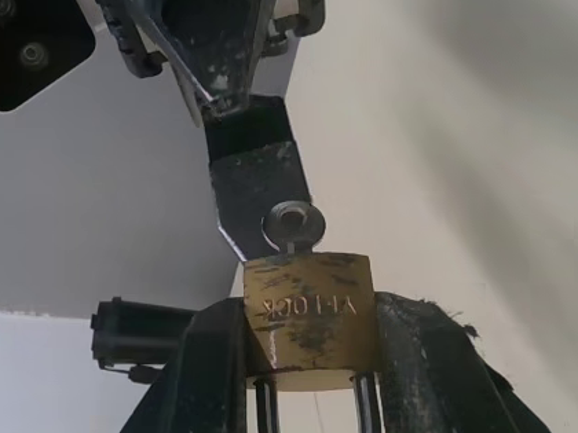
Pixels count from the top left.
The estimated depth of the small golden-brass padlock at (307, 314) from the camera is 0.091 meters.
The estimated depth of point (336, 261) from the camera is 0.096 meters.
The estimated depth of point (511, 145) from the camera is 0.213 meters.
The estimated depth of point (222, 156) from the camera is 0.137 meters.
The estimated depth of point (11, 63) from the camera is 0.160 meters.
